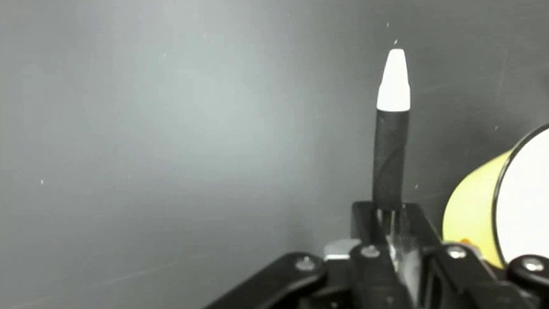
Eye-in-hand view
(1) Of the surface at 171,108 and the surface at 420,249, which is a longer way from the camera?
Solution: The surface at 171,108, it's more distant.
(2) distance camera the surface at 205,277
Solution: The surface at 205,277 sits about 27.2 centimetres away.
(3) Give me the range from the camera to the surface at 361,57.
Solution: Close to 30.0 centimetres.
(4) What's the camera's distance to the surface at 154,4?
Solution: That's 31.1 centimetres.
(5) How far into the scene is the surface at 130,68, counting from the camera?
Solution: It's about 30.2 centimetres away.
